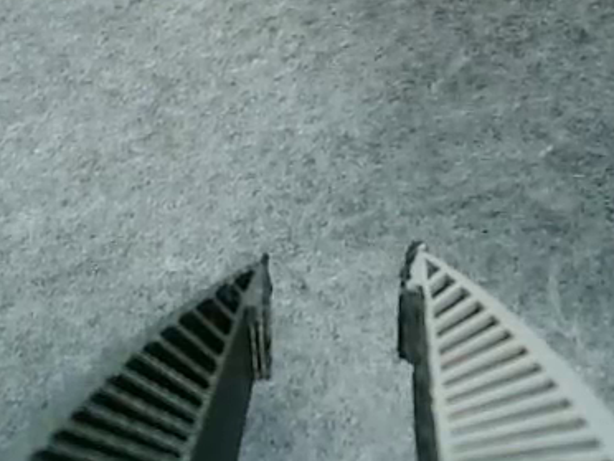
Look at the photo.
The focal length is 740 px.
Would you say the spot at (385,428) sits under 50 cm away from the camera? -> Yes
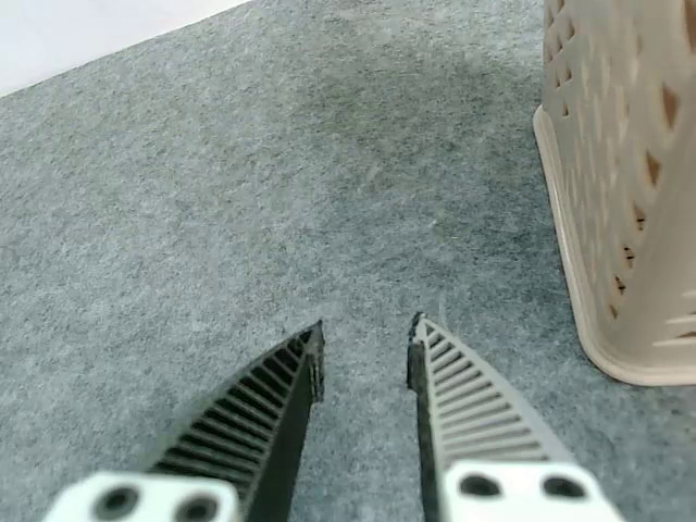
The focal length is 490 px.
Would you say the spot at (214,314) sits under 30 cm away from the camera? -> Yes
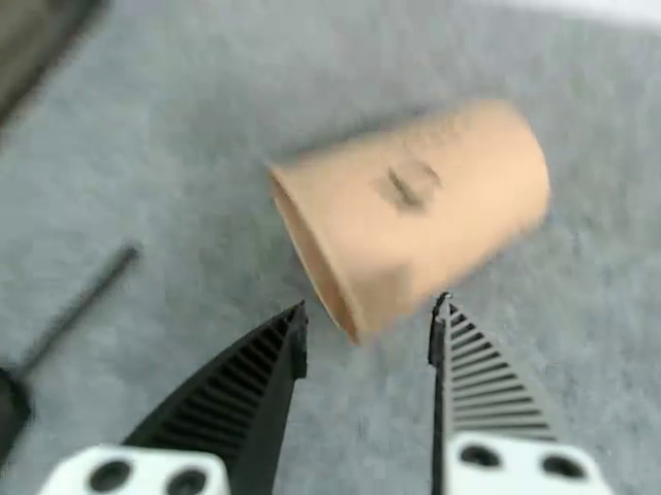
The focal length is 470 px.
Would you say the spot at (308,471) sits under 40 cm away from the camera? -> Yes
